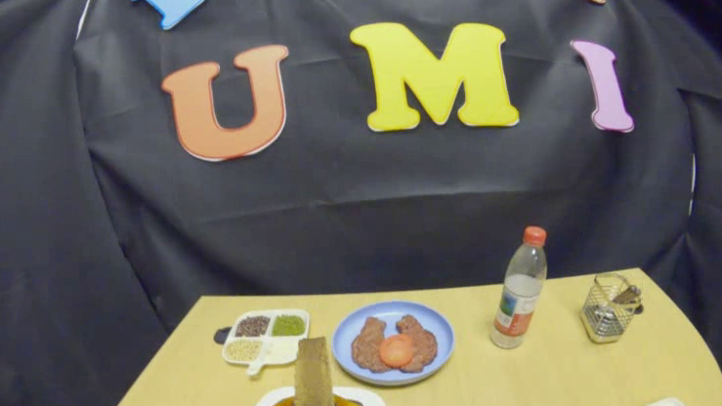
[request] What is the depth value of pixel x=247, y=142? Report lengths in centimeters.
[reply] 69.8 cm.
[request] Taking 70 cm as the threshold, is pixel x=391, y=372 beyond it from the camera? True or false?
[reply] False.
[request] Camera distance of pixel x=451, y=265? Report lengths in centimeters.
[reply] 77.1 cm.
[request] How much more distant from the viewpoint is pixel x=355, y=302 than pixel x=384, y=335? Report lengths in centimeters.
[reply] 11.9 cm.
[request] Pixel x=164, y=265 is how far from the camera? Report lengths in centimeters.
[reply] 73.5 cm.
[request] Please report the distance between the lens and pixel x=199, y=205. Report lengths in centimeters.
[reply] 71.2 cm.
